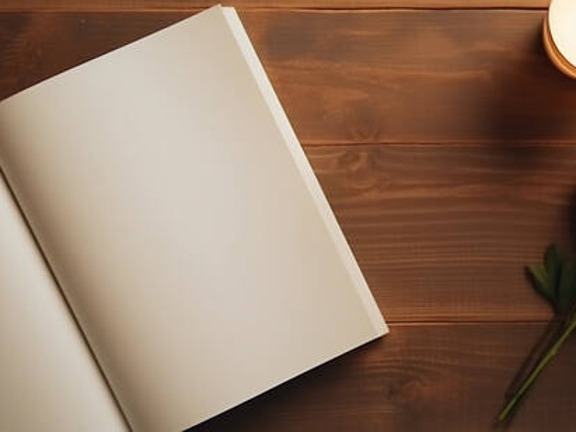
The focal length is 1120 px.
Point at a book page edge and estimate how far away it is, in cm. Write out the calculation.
Position in the image: (306, 169)
Endpoints: (227, 9), (381, 334)
Span in the image = sqrt((381 - 227)^2 + (334 - 9)^2) = 360 px
Real span ≈ 20.7 cm
Distance from the camera = focal length * real span / span in the image = 1120 * 20.7 / 360 = 64.4 cm
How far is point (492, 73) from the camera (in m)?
0.667
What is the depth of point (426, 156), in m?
0.661
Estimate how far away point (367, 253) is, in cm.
65.8
